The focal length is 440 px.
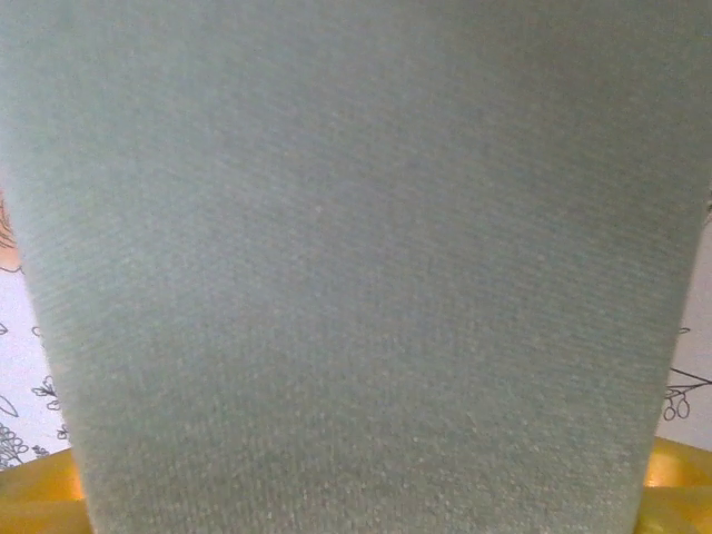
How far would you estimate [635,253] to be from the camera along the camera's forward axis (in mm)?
46

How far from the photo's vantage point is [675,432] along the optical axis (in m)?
0.098

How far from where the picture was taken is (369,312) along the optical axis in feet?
0.155

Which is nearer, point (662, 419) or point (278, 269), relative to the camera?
point (278, 269)

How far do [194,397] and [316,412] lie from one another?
0.046 feet

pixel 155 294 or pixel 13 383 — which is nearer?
pixel 155 294

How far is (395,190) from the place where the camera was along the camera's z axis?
1.74 inches

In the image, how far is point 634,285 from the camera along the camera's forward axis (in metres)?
0.047

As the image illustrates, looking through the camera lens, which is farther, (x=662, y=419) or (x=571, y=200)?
(x=662, y=419)

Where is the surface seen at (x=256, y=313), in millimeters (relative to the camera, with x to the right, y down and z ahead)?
(-11, 5, 47)

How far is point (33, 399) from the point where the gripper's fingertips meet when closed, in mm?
80

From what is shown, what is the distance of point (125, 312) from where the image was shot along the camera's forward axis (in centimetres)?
4.7

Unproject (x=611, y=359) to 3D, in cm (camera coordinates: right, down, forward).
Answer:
(2.9, 1.1, 4.9)

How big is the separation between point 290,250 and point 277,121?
0.042 ft

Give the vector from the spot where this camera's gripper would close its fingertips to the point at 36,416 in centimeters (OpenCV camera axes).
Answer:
(-8.0, 0.1, 1.1)

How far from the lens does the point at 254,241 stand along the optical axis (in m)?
0.045

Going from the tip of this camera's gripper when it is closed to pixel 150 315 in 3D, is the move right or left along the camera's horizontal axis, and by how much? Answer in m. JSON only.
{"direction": "left", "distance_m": 0.024}

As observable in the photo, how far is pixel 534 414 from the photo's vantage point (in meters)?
0.050

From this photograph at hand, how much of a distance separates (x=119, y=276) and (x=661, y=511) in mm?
72

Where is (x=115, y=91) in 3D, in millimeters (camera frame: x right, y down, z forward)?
(-24, -17, 41)

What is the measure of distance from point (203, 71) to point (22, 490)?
0.214 ft

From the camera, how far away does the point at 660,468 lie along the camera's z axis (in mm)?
68

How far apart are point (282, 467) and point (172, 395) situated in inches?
0.60
